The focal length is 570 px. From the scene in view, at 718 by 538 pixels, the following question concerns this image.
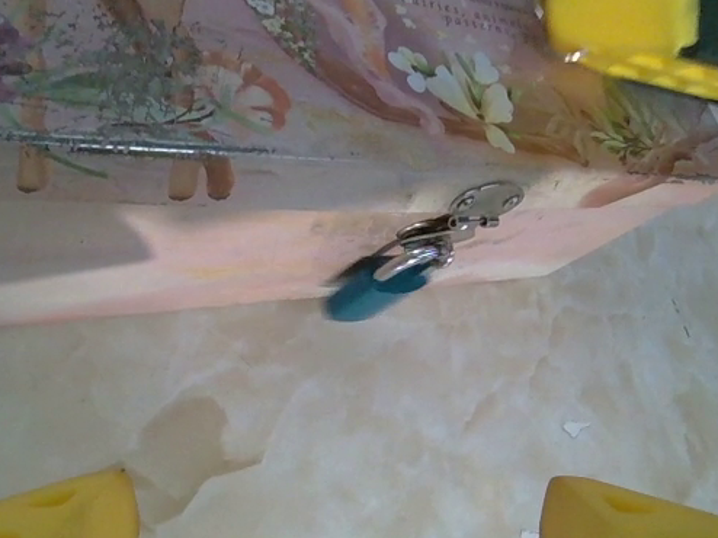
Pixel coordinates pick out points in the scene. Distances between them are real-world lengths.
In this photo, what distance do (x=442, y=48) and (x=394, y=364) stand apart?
106 mm

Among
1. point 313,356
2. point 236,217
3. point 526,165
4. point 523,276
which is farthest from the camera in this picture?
point 523,276

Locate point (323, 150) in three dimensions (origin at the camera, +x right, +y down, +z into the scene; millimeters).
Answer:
(-7, -23, 111)

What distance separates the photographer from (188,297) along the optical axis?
0.162m

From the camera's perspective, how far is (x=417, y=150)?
0.124 metres

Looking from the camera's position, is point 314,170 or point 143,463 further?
point 143,463

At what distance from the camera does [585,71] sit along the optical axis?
0.579ft

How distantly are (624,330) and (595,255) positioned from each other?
40 mm

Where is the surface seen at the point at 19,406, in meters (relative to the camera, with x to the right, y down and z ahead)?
(-0.087, 0.035, 0.140)

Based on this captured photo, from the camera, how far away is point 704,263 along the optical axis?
1.123ft

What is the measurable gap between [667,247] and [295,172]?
28.7 cm

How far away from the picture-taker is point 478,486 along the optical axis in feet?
0.655

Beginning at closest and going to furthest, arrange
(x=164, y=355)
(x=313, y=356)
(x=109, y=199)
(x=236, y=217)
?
(x=109, y=199)
(x=236, y=217)
(x=164, y=355)
(x=313, y=356)

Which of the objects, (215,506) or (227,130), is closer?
(227,130)

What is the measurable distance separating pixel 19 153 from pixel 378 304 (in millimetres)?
112

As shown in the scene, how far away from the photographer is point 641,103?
0.186m

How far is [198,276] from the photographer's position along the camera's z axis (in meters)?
0.149

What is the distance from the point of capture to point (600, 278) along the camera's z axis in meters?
0.286

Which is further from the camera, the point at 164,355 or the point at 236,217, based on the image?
the point at 164,355

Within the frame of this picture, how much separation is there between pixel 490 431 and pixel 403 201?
117 mm

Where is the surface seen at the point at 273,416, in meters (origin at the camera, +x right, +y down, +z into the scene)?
(-0.026, 0.045, 0.173)

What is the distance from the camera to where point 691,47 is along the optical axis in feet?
0.451

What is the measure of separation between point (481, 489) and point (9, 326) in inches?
6.26
